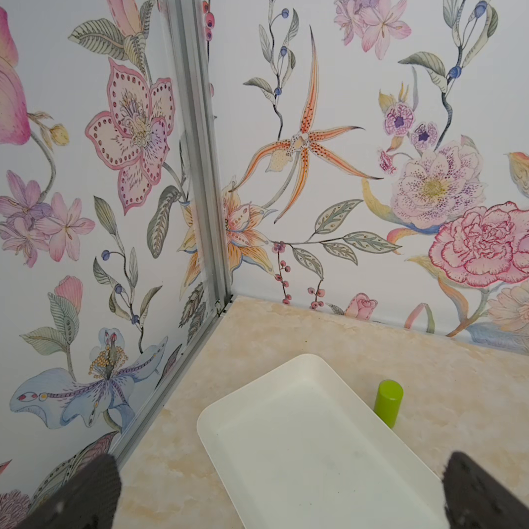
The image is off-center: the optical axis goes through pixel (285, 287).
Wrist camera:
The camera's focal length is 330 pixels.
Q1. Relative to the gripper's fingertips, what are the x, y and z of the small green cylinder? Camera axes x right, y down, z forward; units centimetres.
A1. [13.3, 7.0, 31.2]

